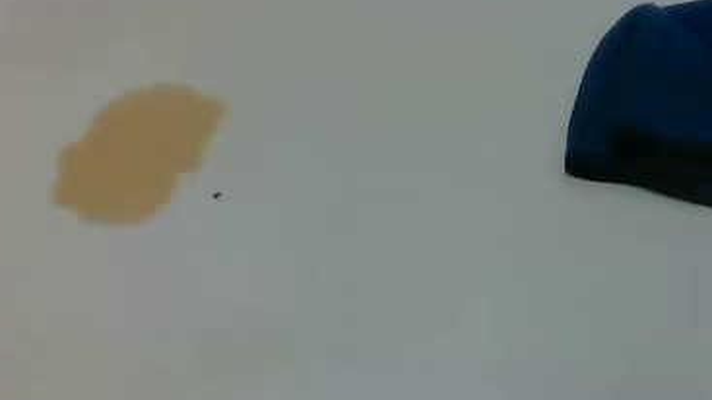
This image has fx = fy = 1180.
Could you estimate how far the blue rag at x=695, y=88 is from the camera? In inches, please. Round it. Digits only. 24
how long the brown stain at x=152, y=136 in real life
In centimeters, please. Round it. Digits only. 10
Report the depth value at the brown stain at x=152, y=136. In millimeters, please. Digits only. 629
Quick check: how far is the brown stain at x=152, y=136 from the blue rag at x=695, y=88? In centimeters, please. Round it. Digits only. 29
